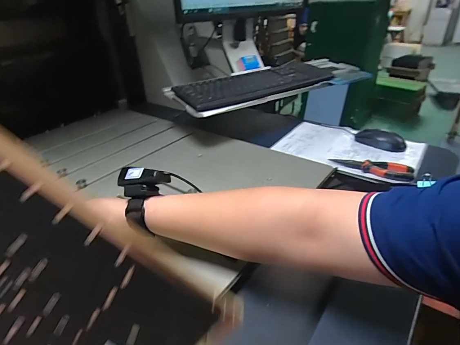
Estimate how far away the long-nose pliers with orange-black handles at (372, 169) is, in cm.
60.8
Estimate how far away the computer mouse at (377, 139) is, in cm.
69.2
